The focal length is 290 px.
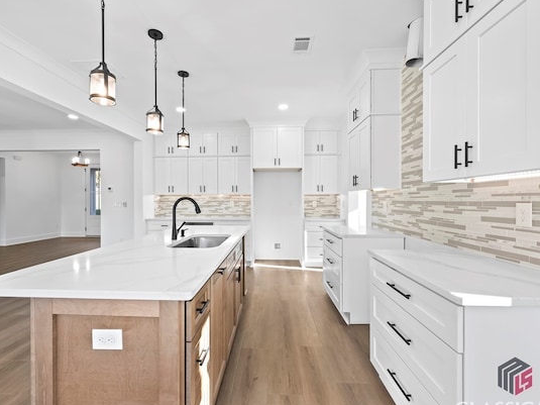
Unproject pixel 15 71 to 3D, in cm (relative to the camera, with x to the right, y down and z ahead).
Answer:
(-252, -130, 281)

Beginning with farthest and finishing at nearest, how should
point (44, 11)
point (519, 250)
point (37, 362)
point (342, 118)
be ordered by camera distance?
1. point (342, 118)
2. point (44, 11)
3. point (519, 250)
4. point (37, 362)

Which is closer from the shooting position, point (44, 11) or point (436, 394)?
point (436, 394)

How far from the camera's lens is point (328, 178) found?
19.0 ft

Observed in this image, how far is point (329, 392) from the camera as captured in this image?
1.92m

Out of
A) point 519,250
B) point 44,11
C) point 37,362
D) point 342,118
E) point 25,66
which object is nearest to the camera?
point 37,362

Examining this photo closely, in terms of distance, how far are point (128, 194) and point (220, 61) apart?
4.09 m

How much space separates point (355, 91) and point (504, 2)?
2342mm

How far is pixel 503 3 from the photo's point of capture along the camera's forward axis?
4.24 feet

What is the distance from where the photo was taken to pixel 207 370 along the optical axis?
1462 millimetres

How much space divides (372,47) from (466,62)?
5.72 ft

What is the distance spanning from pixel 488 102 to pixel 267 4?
1763 mm

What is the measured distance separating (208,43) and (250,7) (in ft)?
2.25

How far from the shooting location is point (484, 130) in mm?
1418

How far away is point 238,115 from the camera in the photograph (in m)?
5.26

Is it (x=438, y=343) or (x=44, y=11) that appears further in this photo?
(x=44, y=11)

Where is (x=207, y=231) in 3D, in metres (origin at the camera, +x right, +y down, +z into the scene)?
(-0.68, 0.32, 3.15)

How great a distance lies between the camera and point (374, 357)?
2039mm

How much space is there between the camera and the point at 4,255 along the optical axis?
631cm

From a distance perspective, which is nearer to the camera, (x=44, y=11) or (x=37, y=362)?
(x=37, y=362)

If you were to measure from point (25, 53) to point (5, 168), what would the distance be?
6646 millimetres

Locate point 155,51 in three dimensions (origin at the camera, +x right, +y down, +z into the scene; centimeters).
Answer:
(-113, -149, 286)

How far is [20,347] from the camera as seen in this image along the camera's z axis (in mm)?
2388
